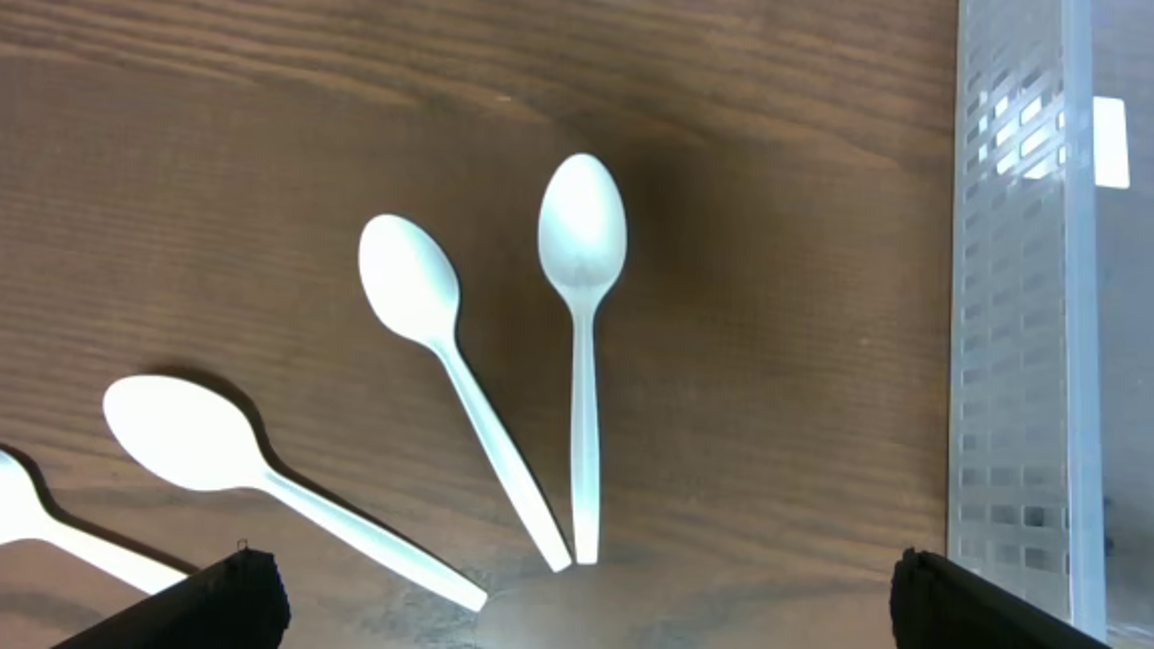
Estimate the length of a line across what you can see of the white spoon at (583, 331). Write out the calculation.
Actual size ≈ 17.0 cm
Edge pixels: (583, 155), (583, 563)
Size in pixels = 563 − 155 = 408 px
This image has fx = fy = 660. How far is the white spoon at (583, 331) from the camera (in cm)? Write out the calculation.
Distance = focal length × actual size / size in pixels = 660 × 17.0 / 408 = 27.5 cm
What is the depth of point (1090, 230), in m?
0.199
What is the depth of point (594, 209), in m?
0.278
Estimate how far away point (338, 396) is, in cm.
27.0
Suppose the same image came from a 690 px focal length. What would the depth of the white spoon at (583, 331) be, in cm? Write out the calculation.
Distance = focal length × actual size / size in pixels = 690 × 17.0 / 408 = 28.8 cm
